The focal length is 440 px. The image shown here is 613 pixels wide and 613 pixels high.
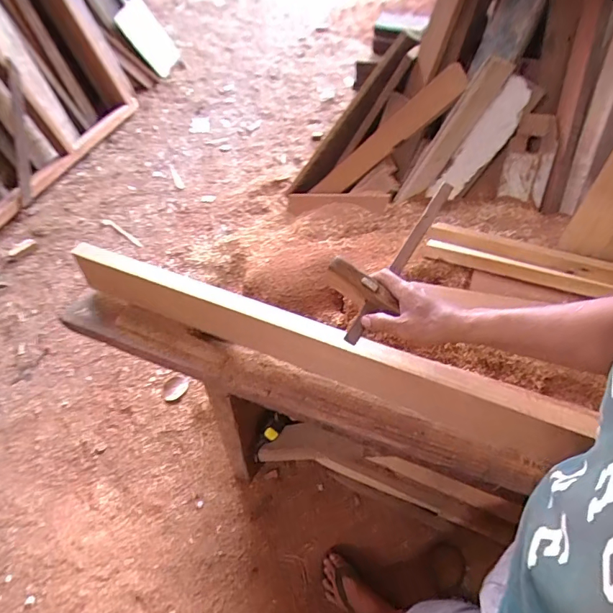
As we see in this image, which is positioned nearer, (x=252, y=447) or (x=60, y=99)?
(x=252, y=447)

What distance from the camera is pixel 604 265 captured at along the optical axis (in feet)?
3.536

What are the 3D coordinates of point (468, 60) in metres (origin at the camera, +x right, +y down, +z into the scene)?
(0.504, -0.768, 1.370)

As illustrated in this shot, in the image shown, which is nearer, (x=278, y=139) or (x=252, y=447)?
(x=252, y=447)

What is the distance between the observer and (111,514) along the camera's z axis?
1310mm

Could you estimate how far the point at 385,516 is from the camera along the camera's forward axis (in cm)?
129.0

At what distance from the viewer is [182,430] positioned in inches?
55.79

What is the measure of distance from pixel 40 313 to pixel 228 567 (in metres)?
1.250

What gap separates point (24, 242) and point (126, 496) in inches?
52.05

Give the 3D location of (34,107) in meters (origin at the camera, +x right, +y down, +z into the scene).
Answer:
(-1.402, -1.024, 2.263)

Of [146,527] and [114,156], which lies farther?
[114,156]

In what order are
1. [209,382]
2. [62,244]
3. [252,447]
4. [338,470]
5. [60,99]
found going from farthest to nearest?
[60,99], [62,244], [338,470], [252,447], [209,382]

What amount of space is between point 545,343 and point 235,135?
2418 millimetres

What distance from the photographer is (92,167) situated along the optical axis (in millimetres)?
2432

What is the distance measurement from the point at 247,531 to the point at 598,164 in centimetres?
142.8

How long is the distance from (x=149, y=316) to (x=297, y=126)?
1989 mm

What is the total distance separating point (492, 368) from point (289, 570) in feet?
2.581

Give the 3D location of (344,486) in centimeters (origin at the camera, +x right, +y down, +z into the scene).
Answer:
(11.4, 54.2, 132.7)

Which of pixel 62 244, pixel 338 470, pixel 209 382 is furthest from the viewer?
pixel 62 244

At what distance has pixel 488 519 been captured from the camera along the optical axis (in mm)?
1054

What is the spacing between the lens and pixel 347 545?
49.63 inches

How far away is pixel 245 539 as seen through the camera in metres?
1.245

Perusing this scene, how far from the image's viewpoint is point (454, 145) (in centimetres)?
138.5
